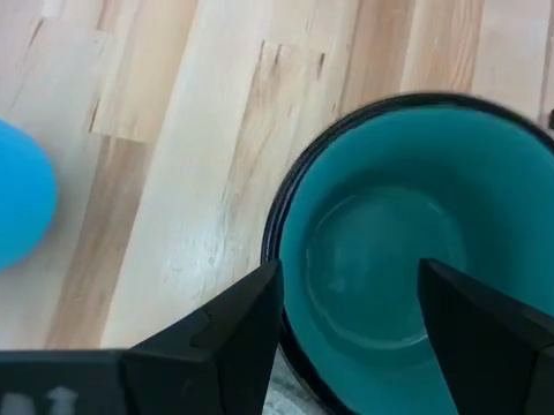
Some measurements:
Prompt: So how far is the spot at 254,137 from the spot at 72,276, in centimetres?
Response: 12

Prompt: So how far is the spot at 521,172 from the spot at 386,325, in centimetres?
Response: 8

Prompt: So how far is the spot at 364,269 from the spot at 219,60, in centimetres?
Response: 15

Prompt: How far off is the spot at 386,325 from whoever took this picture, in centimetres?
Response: 16

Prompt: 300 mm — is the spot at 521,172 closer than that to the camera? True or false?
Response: true

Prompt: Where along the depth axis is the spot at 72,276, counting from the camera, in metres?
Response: 0.21

